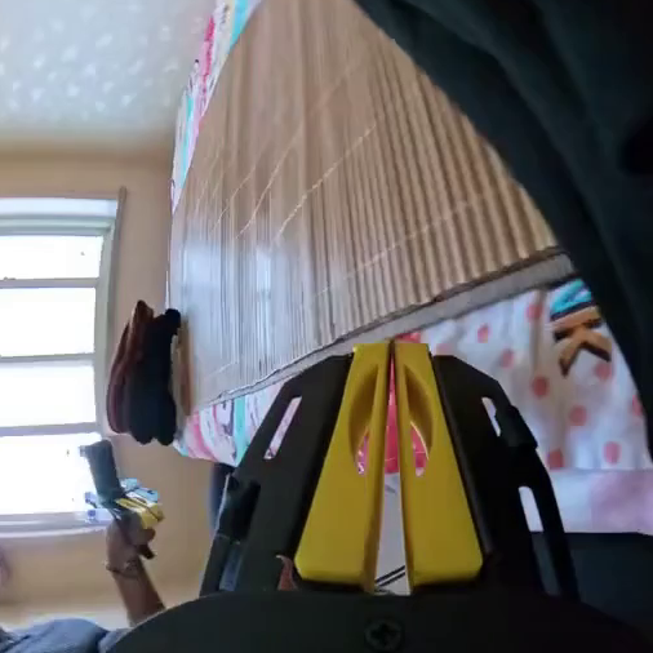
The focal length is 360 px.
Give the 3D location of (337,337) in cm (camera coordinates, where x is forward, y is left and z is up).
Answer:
(27.6, -0.8, -0.8)

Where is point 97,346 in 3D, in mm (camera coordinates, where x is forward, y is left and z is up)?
(1898, 1329, -91)

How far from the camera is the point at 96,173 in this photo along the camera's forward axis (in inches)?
76.10

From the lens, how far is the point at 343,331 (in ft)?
0.876

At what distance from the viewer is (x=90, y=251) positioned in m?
2.045

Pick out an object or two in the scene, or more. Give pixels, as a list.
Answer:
- patterned bedsheet (591, 447)
- bamboo mat (346, 176)

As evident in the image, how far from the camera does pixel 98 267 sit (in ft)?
6.690

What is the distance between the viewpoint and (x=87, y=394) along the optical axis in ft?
6.021

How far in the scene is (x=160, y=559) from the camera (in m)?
1.730

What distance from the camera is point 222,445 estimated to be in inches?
24.38

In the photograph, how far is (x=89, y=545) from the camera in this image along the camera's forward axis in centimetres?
146.9
